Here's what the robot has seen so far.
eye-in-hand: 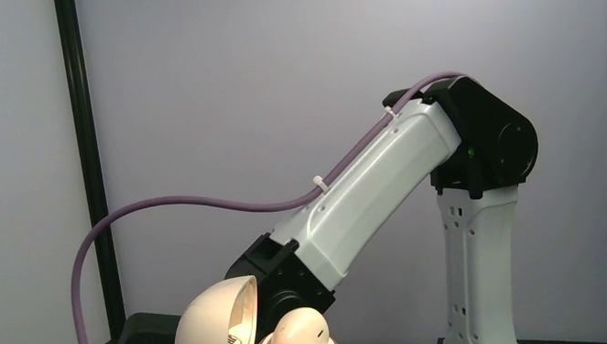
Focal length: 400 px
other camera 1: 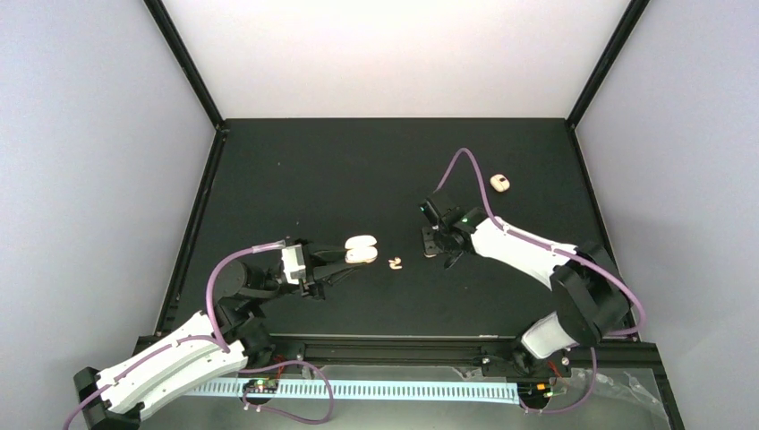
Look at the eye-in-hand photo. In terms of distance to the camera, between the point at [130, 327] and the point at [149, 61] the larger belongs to the point at [149, 61].
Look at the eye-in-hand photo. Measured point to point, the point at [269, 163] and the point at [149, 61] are 0.338 metres apart.
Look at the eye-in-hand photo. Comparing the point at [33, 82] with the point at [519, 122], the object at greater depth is the point at [33, 82].
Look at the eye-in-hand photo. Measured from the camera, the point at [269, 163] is 0.800 metres away.
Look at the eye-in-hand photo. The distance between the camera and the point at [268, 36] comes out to 0.777 metres.
